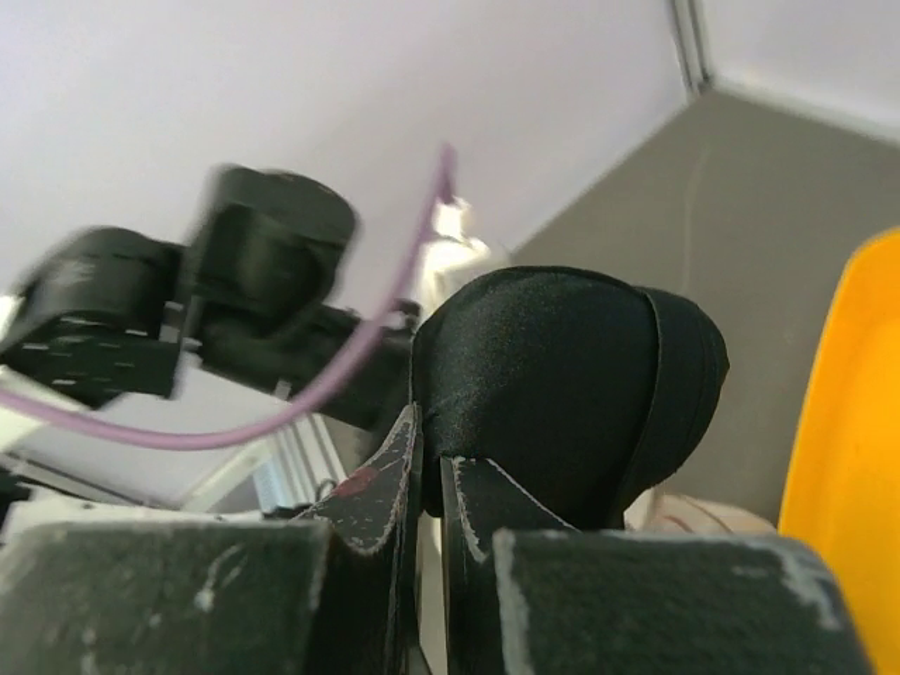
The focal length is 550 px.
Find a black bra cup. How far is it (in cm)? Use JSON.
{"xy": [551, 371], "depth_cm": 13.5}
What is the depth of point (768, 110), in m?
0.681
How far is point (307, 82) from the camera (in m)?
0.578
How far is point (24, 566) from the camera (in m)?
0.033
